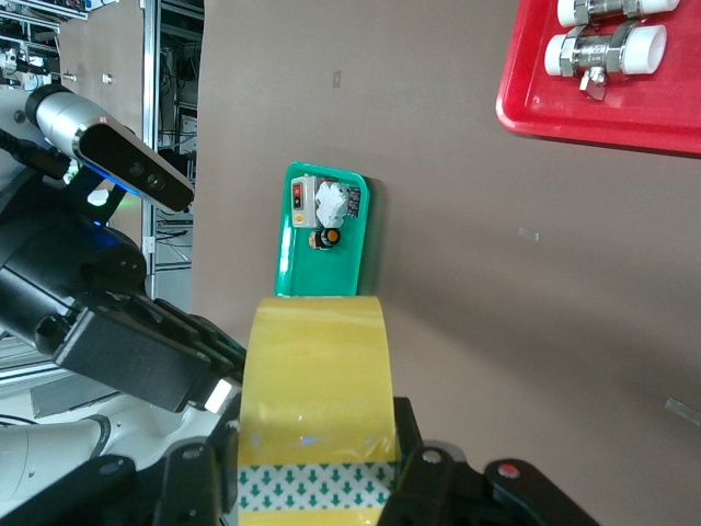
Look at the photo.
**Does the tape located at x=318, y=373 lie beyond 11 cm of the camera?**
yep

**Say whether the point at x=535, y=20 is located less than 30 cm from the camera that shot this.**
nope

**What's the range from the camera to the point at x=624, y=22? Tell me briefly.**
Maybe 41.5 cm.

